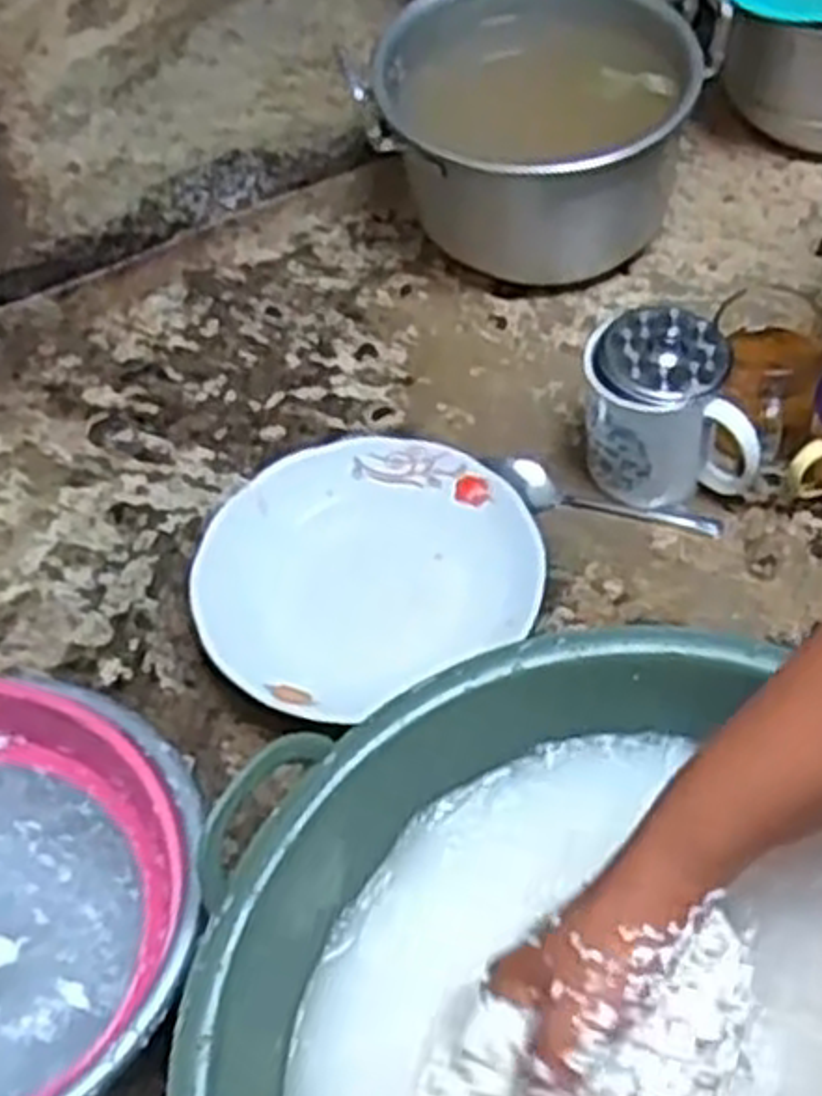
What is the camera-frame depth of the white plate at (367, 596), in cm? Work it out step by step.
Edge pixels: (189, 578), (547, 578)
True size parallel to the image plane ≈ 21.0 cm
Size in pixels = 547 − 189 = 358 px
Focal length ≈ 1300 px
Depth = focal length × true size / size in pixels = 1300 × 21.0 / 358 = 76.3 cm
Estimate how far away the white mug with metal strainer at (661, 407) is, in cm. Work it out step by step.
Edge pixels: (672, 303), (672, 509)
True size parallel to the image plane ≈ 12.5 cm
Size in pixels = 509 − 303 = 206 px
Depth = focal length × true size / size in pixels = 1300 × 12.5 / 206 = 78.9 cm
